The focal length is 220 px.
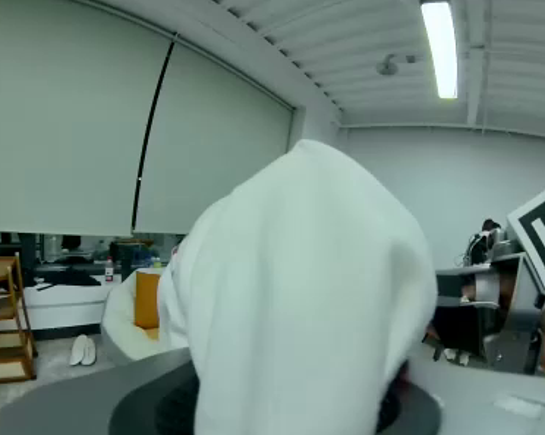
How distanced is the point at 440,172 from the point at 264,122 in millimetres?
2403

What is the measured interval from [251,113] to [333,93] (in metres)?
1.279

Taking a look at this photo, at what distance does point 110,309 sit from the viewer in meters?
1.167

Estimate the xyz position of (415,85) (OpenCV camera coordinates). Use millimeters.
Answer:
(1653, -1594, 2147)

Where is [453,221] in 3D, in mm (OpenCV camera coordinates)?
(2351, 14, 2387)

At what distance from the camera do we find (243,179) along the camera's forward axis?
2.461 m

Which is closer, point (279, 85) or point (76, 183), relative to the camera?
point (76, 183)

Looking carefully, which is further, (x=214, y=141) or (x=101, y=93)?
(x=214, y=141)

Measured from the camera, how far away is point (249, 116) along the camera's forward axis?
7.820 ft

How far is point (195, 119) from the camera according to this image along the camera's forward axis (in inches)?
76.47

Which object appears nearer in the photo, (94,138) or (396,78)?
(94,138)

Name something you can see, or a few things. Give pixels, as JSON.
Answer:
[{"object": "ceiling strip light", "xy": [441, 49]}]

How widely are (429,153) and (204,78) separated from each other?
293.9 centimetres

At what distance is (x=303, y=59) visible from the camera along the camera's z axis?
2239mm

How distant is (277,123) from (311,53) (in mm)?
918

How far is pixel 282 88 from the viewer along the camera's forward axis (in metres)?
2.454

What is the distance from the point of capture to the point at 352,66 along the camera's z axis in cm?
218.2

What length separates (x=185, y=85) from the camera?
5.924ft
